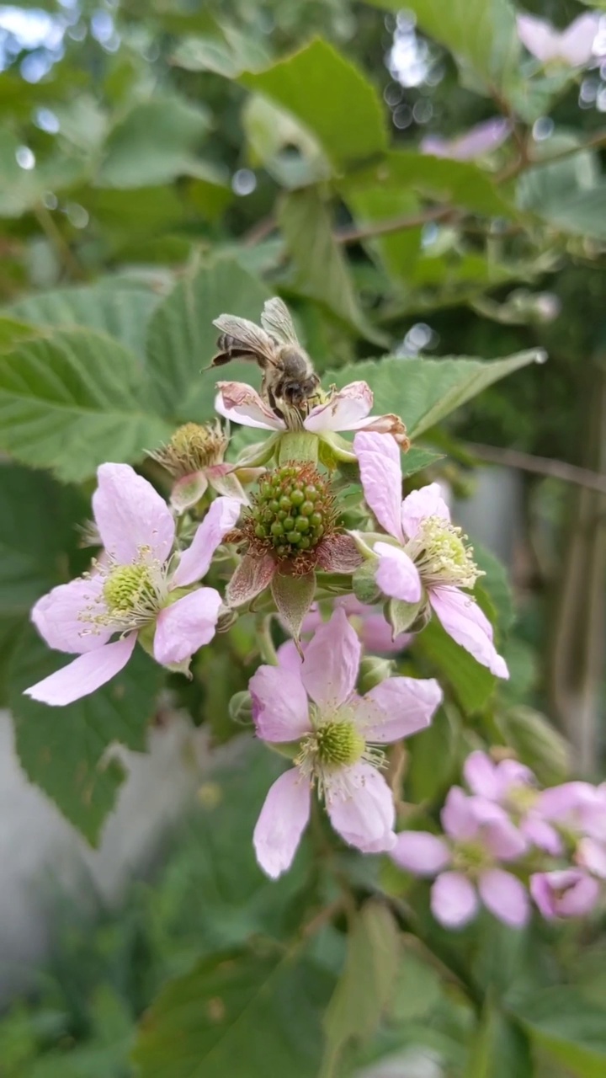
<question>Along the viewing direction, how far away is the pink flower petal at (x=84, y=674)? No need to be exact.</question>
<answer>~0.13 m</answer>
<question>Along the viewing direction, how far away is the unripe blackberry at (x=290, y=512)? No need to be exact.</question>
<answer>~0.12 m</answer>
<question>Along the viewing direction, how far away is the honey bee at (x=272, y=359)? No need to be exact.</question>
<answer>~0.13 m</answer>
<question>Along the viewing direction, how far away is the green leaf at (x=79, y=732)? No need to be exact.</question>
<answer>~0.17 m</answer>
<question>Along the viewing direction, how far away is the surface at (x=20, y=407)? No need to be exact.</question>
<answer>~0.17 m</answer>
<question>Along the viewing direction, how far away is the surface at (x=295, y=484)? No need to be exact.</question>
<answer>~0.12 m</answer>
